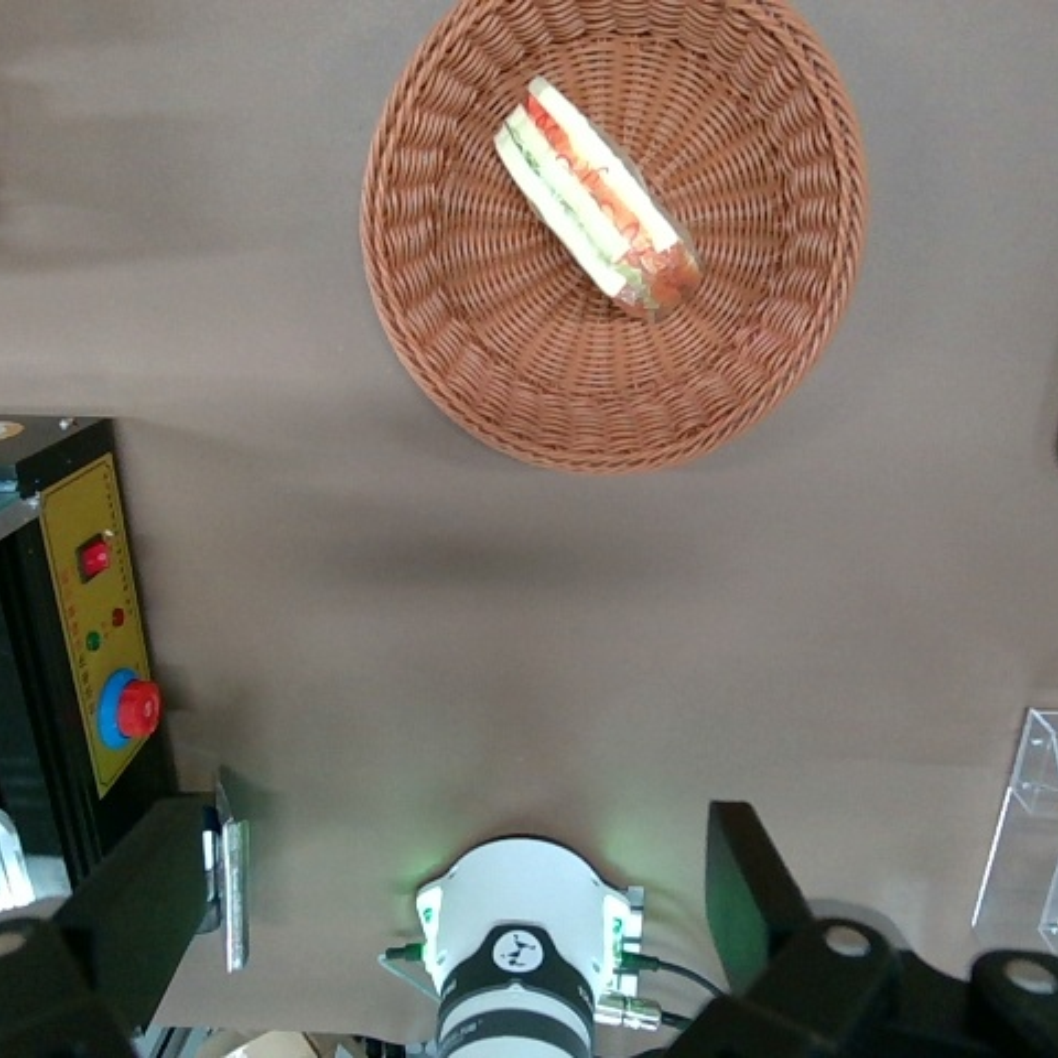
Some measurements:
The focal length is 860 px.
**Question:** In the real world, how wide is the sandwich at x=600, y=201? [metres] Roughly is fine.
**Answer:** I'd put it at 0.05 metres.

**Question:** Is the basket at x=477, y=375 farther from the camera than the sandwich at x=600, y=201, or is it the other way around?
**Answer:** Probably the basket.

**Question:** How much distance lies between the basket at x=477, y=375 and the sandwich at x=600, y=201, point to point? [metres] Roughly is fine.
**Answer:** About 0.15 metres apart.

